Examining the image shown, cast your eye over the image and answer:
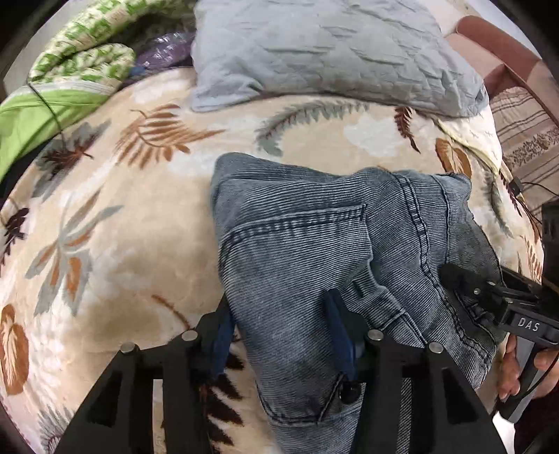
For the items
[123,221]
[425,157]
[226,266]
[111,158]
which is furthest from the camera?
[425,157]

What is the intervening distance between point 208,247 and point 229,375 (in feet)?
0.31

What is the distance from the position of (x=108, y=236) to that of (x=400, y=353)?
0.723 ft

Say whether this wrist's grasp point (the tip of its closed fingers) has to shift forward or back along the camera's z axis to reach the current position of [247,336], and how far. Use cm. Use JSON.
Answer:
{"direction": "back", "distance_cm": 3.6}

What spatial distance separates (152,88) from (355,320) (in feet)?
1.41

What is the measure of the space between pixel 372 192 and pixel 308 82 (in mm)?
243

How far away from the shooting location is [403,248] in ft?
0.39

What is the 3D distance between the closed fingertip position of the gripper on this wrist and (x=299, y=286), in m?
0.04

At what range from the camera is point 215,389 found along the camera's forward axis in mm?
112

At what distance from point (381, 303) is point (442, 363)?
54 mm

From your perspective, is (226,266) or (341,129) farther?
(341,129)

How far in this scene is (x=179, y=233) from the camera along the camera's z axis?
0.16 metres

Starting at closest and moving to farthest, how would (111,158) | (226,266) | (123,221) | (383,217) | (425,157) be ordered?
(226,266), (383,217), (123,221), (111,158), (425,157)

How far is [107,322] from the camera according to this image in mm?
113

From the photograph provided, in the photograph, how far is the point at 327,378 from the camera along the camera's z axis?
0.08 meters

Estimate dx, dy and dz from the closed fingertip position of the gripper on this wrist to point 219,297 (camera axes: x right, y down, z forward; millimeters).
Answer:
(-41, 5, 12)

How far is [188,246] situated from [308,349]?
0.12 metres

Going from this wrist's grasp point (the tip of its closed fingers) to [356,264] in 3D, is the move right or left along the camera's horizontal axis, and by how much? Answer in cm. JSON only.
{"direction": "right", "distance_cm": 4.3}

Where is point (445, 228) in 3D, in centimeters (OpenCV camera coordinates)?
(12.9, -0.9, 12.9)

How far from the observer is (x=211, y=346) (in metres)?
0.07

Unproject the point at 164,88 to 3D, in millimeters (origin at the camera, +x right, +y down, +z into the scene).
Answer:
(-196, -260, 260)

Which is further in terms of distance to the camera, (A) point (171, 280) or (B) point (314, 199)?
(A) point (171, 280)

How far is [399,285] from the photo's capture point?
0.11 m

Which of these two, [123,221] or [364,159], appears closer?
[123,221]

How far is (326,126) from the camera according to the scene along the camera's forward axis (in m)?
0.25

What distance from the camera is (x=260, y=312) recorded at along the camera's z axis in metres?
0.09

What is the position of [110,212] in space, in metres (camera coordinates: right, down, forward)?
(-0.162, -0.027, 0.159)
